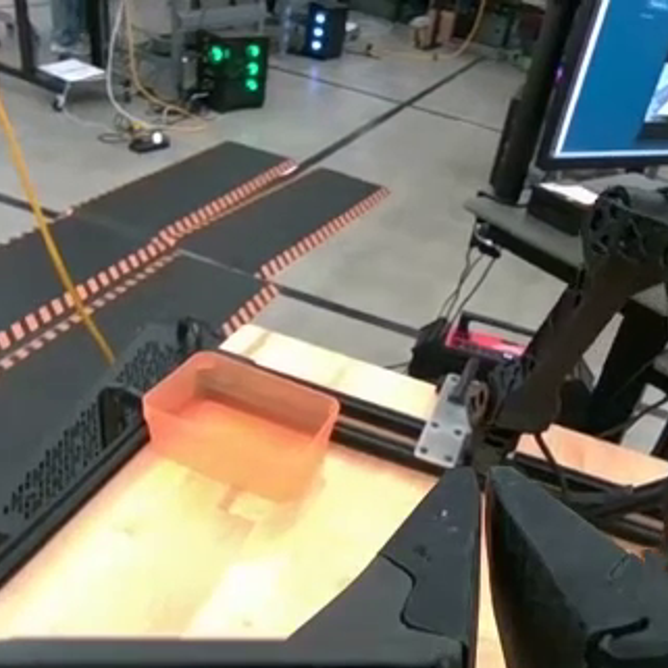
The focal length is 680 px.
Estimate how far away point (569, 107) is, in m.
0.98
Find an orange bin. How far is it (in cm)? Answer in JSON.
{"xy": [257, 446], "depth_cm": 69.0}
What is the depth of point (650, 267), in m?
0.49
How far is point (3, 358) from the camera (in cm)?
205.0
